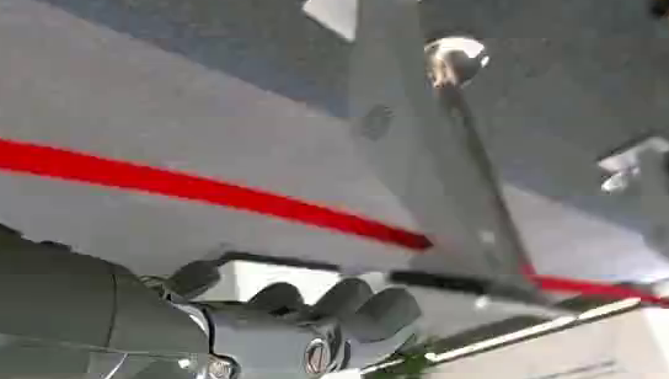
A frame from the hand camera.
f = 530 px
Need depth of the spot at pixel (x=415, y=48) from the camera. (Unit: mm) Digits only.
1418
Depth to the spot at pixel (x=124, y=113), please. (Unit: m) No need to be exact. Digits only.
1.91
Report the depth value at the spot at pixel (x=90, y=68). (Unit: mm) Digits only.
1666
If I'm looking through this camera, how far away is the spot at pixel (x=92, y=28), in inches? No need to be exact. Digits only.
60
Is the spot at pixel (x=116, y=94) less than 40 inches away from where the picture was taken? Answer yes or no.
no
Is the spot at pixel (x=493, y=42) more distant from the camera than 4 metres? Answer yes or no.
no
